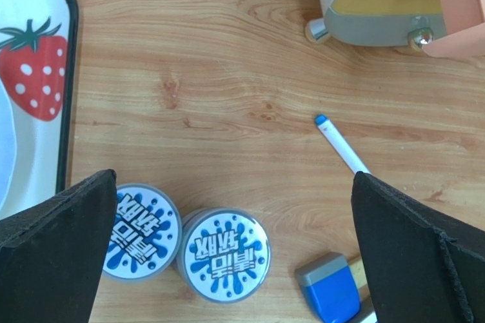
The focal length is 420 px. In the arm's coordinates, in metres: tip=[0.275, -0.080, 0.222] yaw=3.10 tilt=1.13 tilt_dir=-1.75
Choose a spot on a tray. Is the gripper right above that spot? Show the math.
Tray: at (40, 1)
Going straight down, the gripper lands at: (178, 204)
Gap right in the image ≈ -0.114 m
Gap up in the image ≈ 0.165 m
Image right, in the arm's axes = (cos(yaw), sin(yaw)) = (cos(3.10), sin(3.10)) = (-0.999, 0.042)
Image up, in the arm's axes = (-sin(yaw), cos(yaw)) = (-0.042, -0.999)
Move = gap right * image right + gap up * image up = -0.114 * (-0.999, 0.042) + 0.165 * (-0.042, -0.999) = (0.107, -0.170) m
New position = tip + move = (0.275, -0.080) + (0.107, -0.170) = (0.382, -0.250) m
Distance to move = sqrt(0.107^2 + (-0.170)^2) = 0.201 m
Lined up (within 0.02 m)? 0.201 >= 0.02, so no
